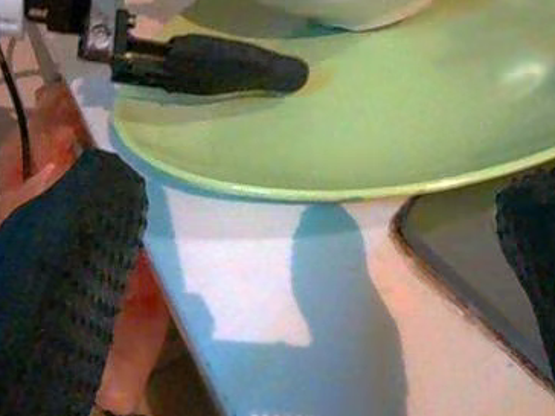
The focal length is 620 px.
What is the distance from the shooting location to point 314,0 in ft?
0.772

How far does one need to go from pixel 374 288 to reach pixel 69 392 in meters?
0.112

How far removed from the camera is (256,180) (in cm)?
19.3

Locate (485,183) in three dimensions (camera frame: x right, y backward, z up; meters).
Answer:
(0.064, -0.188, 0.008)

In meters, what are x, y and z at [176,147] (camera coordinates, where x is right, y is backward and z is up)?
(-0.036, -0.214, 0.022)

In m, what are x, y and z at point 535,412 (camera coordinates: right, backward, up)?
(0.057, -0.140, -0.045)

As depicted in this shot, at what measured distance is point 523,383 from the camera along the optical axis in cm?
14.5

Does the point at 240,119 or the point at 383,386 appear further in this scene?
the point at 240,119

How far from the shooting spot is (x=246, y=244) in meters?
0.195

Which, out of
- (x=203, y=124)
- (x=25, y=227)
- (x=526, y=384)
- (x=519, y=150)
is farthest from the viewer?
(x=203, y=124)

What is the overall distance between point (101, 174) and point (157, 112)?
0.149 metres

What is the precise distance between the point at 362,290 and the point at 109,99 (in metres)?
0.161

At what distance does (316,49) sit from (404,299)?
0.439 feet

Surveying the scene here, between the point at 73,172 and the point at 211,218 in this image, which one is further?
the point at 211,218

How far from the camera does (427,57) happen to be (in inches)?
9.62

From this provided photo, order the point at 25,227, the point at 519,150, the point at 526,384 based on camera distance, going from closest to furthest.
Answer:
the point at 25,227
the point at 526,384
the point at 519,150

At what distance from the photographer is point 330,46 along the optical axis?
0.861ft

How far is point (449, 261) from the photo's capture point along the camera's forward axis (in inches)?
6.77

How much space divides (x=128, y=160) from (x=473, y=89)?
0.133 meters

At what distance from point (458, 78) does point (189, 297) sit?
130 mm

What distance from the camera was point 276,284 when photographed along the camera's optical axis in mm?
182

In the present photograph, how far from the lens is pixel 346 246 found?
0.610ft

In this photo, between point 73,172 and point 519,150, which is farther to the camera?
point 519,150
